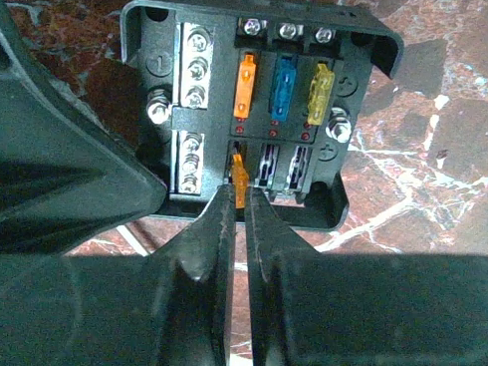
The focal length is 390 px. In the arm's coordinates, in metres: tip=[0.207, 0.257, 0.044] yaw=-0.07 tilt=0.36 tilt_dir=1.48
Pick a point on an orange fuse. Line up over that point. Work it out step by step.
Orange fuse: pixel (239, 173)
Going straight down, the gripper lands at: (230, 182)
Offset right in the image: about 0.003 m
Offset up in the image: about 0.008 m
Image right, in the arm's axes = (cos(yaw), sin(yaw)) = (cos(-0.07), sin(-0.07)) = (0.998, -0.070)
Image up, in the arm's axes = (-sin(yaw), cos(yaw)) = (0.070, 0.998)
Move = offset right * image right + offset up * image up = 0.003 * (0.998, -0.070) + 0.008 * (0.070, 0.998) = (0.004, 0.008) m
Target = tip + move = (0.207, 0.257) + (0.004, 0.008) = (0.211, 0.265) m
Length of the move = sqrt(0.004^2 + 0.008^2) = 0.009 m
Lined up to begin with (within 0.02 m)? 0.009 < 0.02, so yes
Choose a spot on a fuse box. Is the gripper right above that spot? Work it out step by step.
Fuse box: pixel (222, 33)
Going straight down, the gripper lands at: (230, 182)
Offset right in the image: about -0.001 m
Offset up in the image: about 0.059 m
Image right, in the arm's axes = (cos(yaw), sin(yaw)) = (cos(-0.07), sin(-0.07)) = (0.998, -0.070)
Image up, in the arm's axes = (-sin(yaw), cos(yaw)) = (0.070, 0.998)
Move = offset right * image right + offset up * image up = -0.001 * (0.998, -0.070) + 0.059 * (0.070, 0.998) = (0.003, 0.059) m
Target = tip + move = (0.207, 0.257) + (0.003, 0.059) = (0.210, 0.316) m
Length of the move = sqrt(0.003^2 + 0.059^2) = 0.059 m
Lined up (within 0.02 m)? 0.059 >= 0.02, so no
